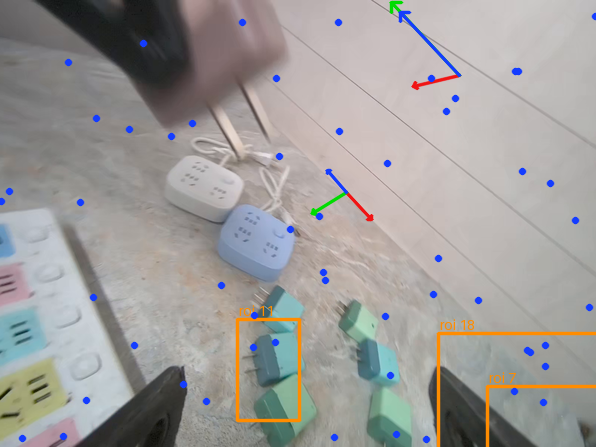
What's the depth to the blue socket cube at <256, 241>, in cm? 34.1 cm.
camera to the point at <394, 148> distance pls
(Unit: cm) 59.4 cm.
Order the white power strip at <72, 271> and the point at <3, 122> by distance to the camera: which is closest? The white power strip at <72, 271>.
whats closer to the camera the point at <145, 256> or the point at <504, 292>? The point at <145, 256>.
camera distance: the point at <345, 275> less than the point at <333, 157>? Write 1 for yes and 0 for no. 1
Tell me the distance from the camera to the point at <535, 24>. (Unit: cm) 42.6 cm.
